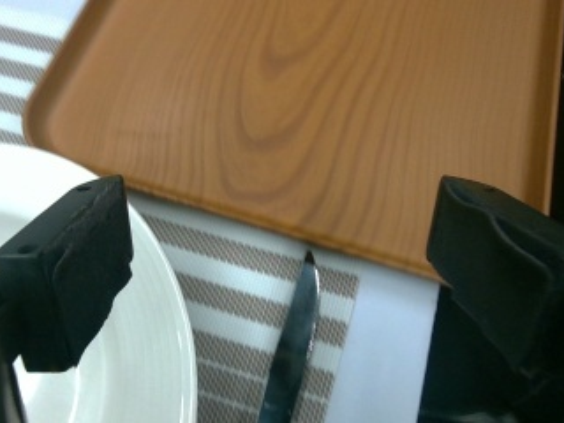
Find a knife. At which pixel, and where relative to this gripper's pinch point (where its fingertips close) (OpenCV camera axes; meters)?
[291, 344], offset (0.007, 0.064, 0.063)

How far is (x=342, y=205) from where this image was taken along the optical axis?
0.193m

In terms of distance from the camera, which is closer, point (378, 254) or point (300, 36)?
point (378, 254)

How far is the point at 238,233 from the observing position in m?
0.190

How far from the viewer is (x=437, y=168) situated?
0.661 ft

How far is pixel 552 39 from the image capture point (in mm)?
222

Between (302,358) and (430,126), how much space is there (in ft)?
0.450

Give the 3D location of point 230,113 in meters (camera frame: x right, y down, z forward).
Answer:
(-0.029, -0.054, 0.209)

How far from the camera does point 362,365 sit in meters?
0.172

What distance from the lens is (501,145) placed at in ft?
0.680

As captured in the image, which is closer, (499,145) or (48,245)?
(48,245)

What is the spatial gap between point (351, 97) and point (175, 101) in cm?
9.8

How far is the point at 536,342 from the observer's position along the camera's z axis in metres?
0.071

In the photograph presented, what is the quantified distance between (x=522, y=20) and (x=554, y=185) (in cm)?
10.1

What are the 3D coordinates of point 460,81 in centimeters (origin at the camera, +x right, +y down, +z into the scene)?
(9.9, -7.2, 22.0)

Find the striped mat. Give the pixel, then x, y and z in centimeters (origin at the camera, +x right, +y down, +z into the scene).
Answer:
(251, 298), at (-1.5, 4.1, 18.0)

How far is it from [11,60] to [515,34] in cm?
30.2

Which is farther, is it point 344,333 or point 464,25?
point 464,25

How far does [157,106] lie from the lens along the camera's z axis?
0.687 feet
